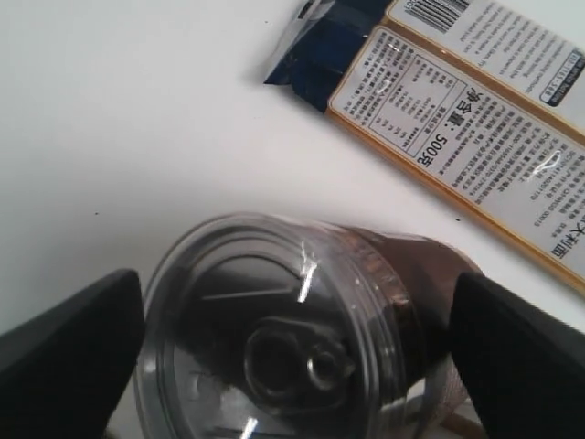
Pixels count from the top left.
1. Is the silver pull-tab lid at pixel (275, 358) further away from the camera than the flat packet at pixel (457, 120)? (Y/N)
N
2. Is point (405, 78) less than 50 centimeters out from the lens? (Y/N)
Y
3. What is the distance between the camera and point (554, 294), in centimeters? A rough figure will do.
Its depth is about 20 centimeters.
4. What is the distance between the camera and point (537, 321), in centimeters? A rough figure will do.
Roughly 9 centimeters.
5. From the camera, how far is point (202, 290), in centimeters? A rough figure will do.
Point (202, 290) sits about 12 centimeters away.
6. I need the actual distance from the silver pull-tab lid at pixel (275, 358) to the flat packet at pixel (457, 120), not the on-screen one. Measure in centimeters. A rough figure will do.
15 centimeters or so.
